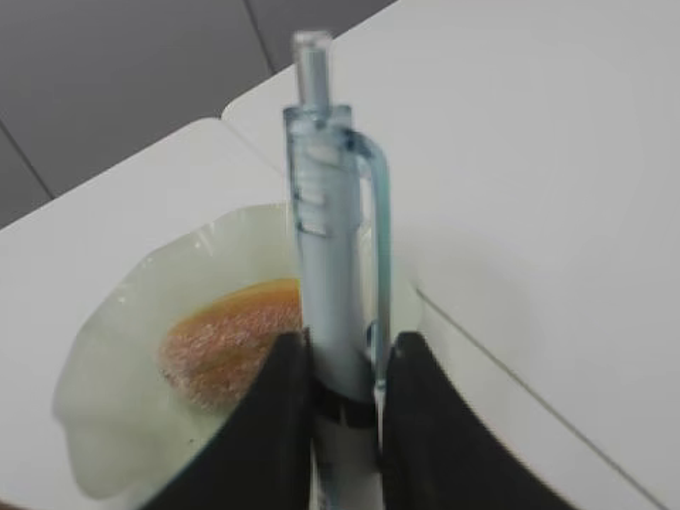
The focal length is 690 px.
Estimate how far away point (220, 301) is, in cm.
42.6
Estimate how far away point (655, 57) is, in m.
0.586
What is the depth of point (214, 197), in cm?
62.0
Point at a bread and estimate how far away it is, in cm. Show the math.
Pixel: (214, 350)
Edge pixels: (181, 392), (278, 279)
Size in the image = √((278 − 181)² + (392 − 279)²) = 149 px
True size ≈ 8.7 cm
Depth = focal length × true size / size in the image = 690 × 8.7 / 149 = 40.3 cm
